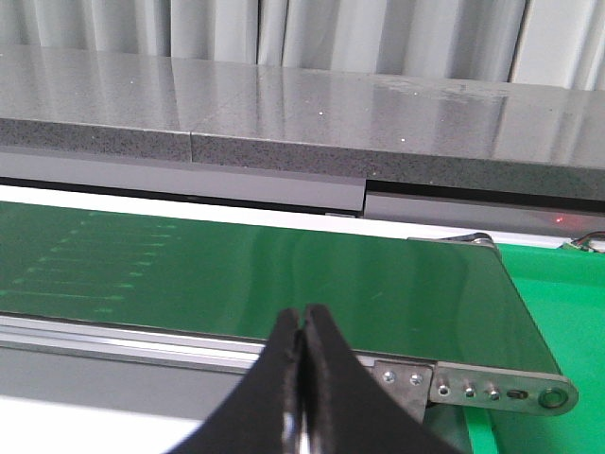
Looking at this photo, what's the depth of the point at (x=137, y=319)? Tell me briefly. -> The range from the camera to the point at (x=137, y=319) is 0.294 meters.
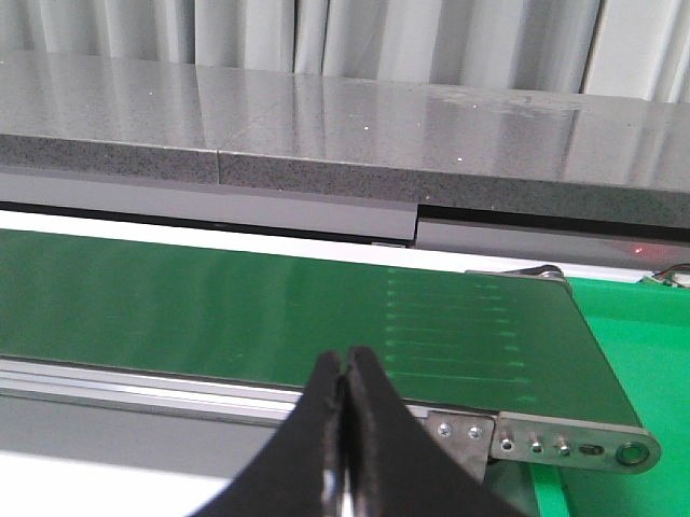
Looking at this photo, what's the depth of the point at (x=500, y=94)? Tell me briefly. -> The range from the camera to the point at (x=500, y=94) is 1.016 meters.
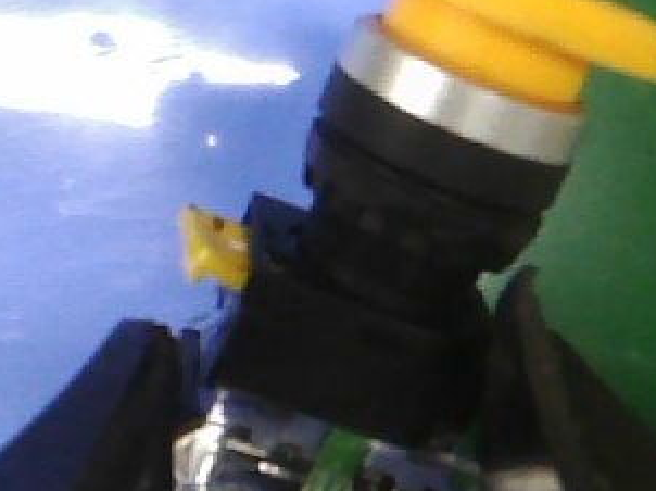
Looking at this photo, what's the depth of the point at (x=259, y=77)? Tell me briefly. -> The range from the camera to the point at (x=259, y=77) is 0.248 meters.
